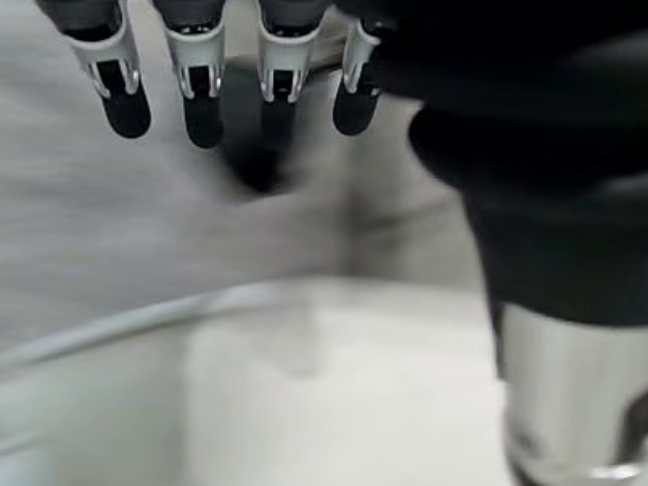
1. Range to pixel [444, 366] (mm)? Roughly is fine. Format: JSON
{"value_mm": 147}
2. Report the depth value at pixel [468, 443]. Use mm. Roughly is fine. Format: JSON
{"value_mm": 148}
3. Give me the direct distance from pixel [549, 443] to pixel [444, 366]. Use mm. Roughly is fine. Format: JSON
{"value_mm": 31}
